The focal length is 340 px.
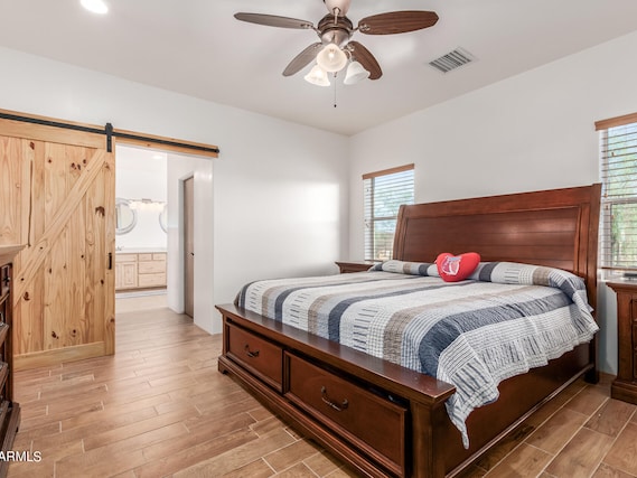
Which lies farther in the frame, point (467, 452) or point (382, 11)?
point (382, 11)

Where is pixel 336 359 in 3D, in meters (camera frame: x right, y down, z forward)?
(0.09, 0.61, 1.74)

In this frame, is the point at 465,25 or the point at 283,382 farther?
the point at 465,25

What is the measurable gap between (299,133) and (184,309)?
318cm

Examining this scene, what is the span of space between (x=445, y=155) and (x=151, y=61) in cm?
327

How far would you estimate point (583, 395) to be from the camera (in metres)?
2.49

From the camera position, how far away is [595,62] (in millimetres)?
2945

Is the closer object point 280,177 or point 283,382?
point 283,382

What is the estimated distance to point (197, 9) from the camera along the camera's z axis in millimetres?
2473

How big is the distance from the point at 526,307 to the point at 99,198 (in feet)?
12.4

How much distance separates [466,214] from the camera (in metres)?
3.72

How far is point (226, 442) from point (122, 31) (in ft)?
10.2

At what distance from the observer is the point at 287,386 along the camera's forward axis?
2.17 m

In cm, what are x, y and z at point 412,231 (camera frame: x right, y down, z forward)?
(116, -10, 423)

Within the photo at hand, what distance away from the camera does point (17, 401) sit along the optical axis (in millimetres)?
2453

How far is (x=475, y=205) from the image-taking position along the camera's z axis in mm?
3658

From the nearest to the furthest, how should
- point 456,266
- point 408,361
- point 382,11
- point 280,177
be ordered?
1. point 408,361
2. point 382,11
3. point 456,266
4. point 280,177

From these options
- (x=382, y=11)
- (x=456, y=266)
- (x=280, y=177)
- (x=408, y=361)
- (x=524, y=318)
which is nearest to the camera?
(x=408, y=361)

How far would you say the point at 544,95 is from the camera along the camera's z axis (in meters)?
3.26

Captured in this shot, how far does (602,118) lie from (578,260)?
4.03 feet

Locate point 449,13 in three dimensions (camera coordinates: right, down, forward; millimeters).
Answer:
(953, -1635, 2494)

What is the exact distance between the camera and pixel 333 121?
4823mm

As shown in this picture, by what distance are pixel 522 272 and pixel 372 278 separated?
1.23 meters
